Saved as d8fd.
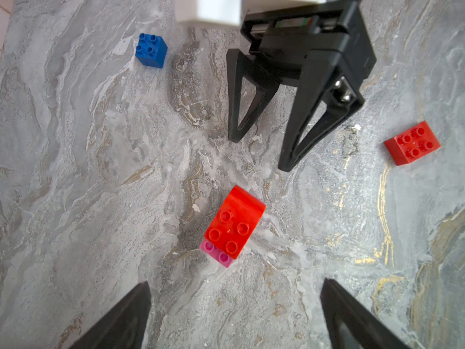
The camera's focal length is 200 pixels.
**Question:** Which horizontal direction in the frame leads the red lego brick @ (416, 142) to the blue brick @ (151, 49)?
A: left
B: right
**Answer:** A

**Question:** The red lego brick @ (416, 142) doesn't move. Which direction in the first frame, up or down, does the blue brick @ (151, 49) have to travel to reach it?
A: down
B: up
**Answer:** A

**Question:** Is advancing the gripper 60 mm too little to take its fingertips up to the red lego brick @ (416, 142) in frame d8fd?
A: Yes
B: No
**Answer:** A

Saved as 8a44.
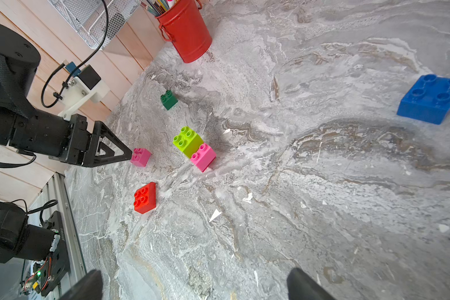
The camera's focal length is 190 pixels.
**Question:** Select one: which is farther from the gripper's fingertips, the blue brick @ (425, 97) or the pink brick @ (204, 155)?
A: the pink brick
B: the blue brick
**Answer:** B

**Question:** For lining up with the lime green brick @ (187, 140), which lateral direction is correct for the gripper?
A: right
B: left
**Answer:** B

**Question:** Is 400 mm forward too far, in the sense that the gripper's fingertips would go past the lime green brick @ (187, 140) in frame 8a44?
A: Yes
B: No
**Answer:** A

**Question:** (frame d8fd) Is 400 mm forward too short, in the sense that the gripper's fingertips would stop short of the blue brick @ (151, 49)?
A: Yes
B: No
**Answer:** B

